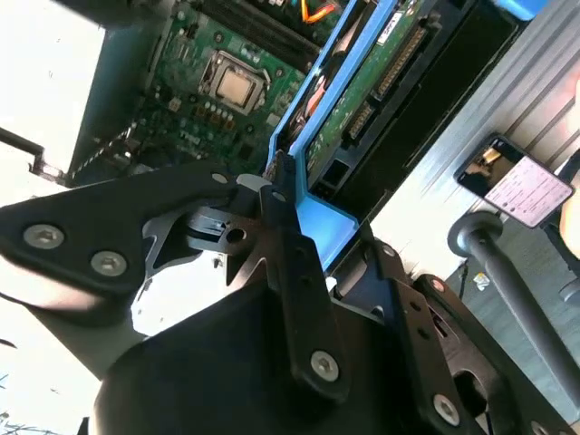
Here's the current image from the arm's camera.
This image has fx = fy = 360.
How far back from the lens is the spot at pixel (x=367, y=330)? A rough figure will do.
9 cm
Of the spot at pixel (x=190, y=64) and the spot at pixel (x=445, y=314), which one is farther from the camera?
the spot at pixel (x=190, y=64)
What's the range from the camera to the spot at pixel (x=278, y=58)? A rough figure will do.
39 cm
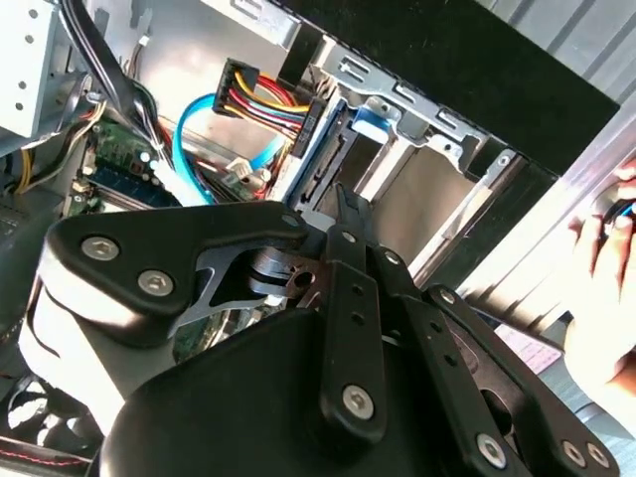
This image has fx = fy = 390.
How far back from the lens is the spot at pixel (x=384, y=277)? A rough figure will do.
12 cm
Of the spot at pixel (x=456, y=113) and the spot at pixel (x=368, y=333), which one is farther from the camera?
the spot at pixel (x=456, y=113)
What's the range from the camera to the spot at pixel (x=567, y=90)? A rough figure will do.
15 cm
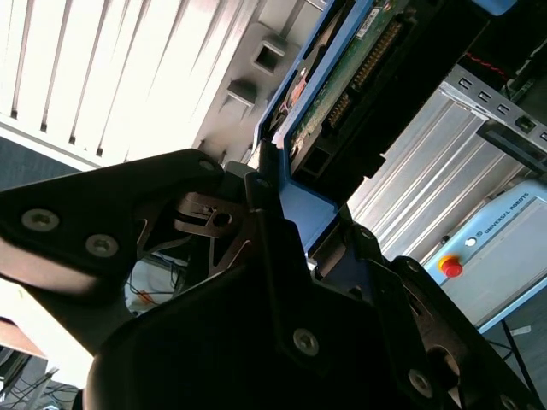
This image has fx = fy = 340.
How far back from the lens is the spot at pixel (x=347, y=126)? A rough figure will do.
12 cm
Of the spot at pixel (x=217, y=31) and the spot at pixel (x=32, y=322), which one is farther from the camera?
the spot at pixel (x=217, y=31)
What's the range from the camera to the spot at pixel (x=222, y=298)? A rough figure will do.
7 cm
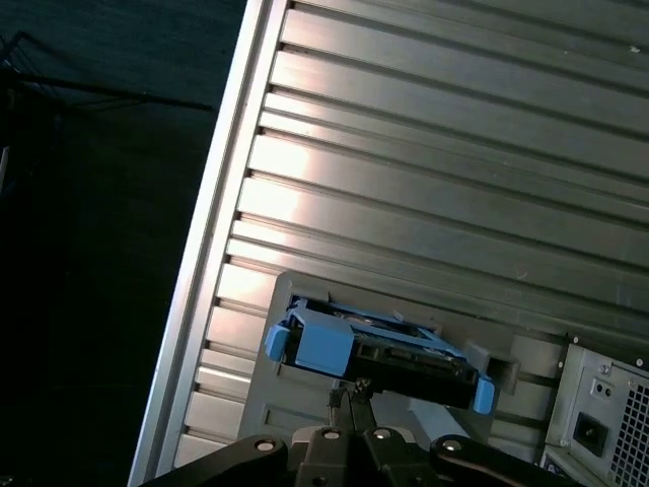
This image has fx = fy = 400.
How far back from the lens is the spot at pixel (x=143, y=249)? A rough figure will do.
115 cm
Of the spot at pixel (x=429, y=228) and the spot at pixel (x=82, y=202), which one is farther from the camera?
the spot at pixel (x=82, y=202)
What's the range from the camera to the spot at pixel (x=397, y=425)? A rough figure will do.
35 cm
